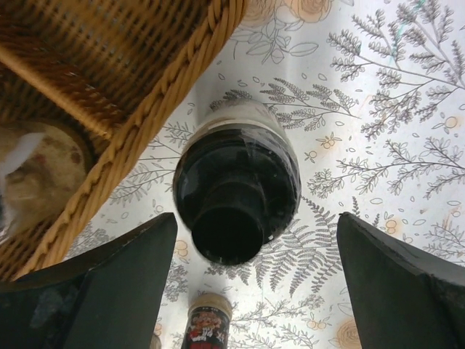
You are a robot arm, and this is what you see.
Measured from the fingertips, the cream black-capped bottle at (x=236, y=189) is 4.2cm away.
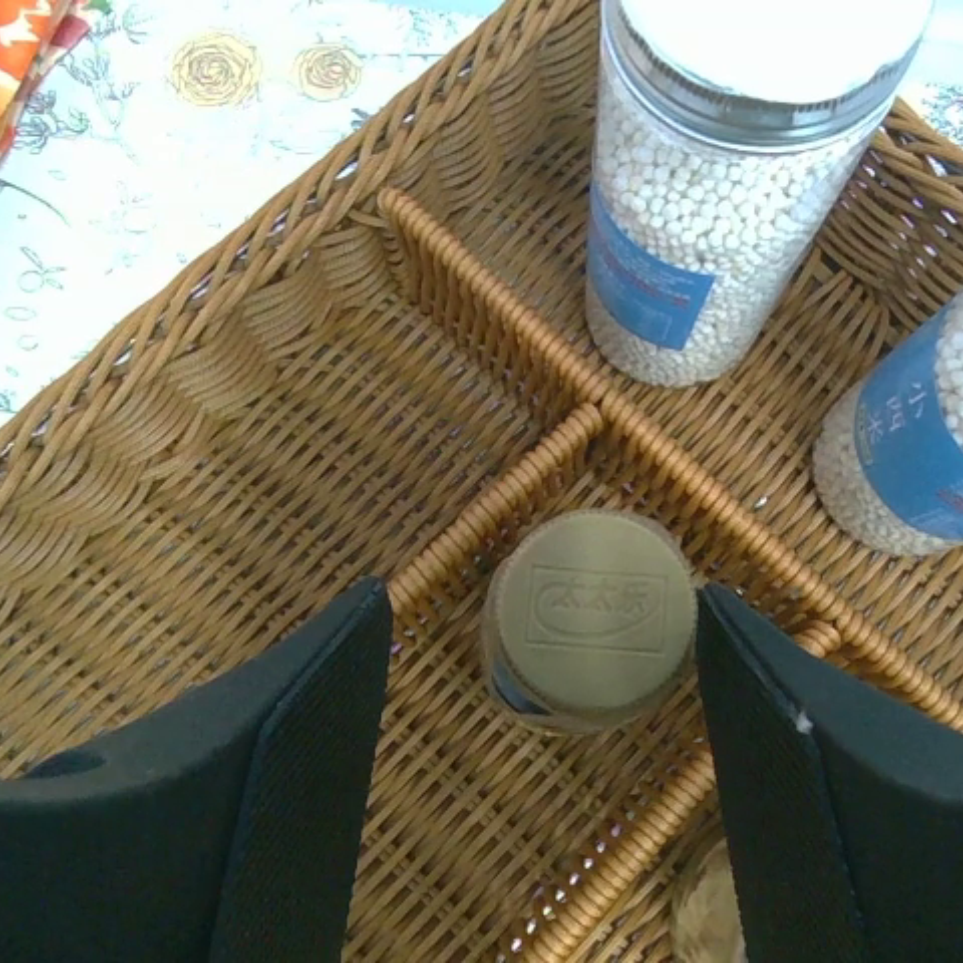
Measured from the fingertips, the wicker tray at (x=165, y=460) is 16.9cm away.
